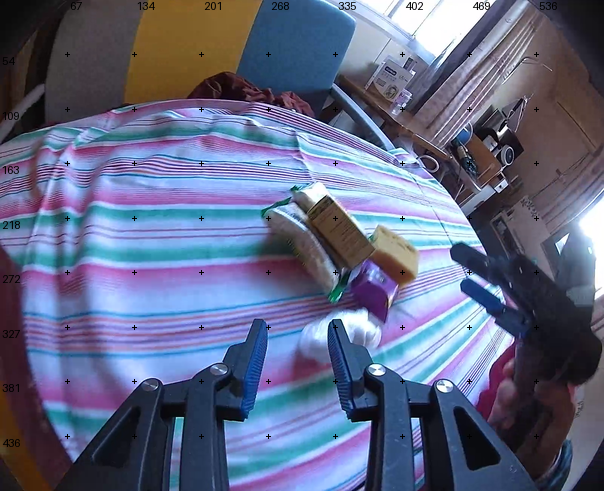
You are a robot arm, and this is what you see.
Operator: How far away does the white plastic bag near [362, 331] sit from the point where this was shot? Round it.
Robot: 0.18 meters.
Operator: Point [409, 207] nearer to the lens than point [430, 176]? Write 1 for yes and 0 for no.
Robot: 1
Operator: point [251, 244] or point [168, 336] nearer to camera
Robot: Point [168, 336], I think.
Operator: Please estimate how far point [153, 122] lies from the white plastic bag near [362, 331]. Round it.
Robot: Around 0.34 meters, point to point.
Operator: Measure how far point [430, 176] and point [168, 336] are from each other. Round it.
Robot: Looks like 0.75 meters.
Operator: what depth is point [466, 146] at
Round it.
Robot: Looks like 1.39 meters.
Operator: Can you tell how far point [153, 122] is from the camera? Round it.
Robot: Depth: 0.22 meters.
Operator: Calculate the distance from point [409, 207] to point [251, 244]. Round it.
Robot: It comes to 0.33 meters.
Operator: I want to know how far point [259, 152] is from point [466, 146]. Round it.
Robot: That's roughly 2.03 meters.
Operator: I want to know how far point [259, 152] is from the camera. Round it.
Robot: About 0.29 meters from the camera.
